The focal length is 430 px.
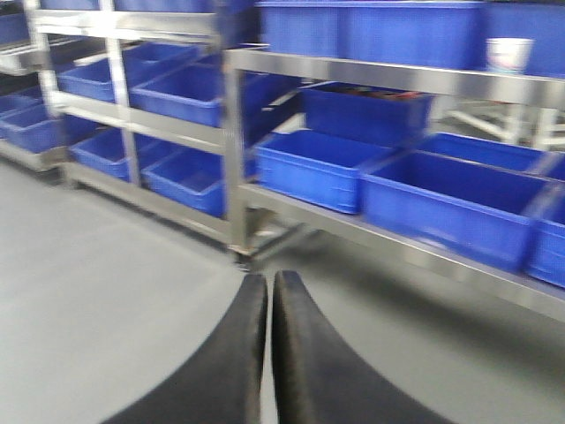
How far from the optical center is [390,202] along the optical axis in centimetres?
130.6

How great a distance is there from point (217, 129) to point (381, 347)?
95.5cm

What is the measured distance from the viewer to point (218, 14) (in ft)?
4.501

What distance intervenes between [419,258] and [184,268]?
39.45 inches

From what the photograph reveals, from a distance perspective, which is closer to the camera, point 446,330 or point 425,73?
point 425,73

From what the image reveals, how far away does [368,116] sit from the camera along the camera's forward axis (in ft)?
5.359

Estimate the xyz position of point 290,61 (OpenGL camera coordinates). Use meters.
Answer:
(0.050, 0.386, -1.283)

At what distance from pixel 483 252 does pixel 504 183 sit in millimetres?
332

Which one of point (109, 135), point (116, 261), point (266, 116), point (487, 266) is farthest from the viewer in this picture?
point (109, 135)

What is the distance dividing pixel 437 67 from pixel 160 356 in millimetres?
1168

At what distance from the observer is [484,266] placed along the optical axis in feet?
3.818

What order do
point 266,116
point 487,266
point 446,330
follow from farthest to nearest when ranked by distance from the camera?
point 266,116
point 446,330
point 487,266

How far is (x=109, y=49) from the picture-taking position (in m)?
1.856

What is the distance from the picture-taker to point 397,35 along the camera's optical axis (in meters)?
1.163

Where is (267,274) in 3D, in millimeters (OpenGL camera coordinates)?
(-28, -337, -1808)

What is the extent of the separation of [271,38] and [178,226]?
1123mm

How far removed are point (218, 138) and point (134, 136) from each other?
0.593 metres

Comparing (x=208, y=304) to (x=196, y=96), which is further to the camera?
(x=196, y=96)

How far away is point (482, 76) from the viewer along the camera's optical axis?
97.0 centimetres

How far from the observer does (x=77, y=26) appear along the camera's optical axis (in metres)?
1.938

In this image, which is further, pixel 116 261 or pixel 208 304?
pixel 116 261

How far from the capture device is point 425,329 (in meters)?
1.522

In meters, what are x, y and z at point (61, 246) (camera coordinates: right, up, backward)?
(-0.958, -0.243, -1.982)
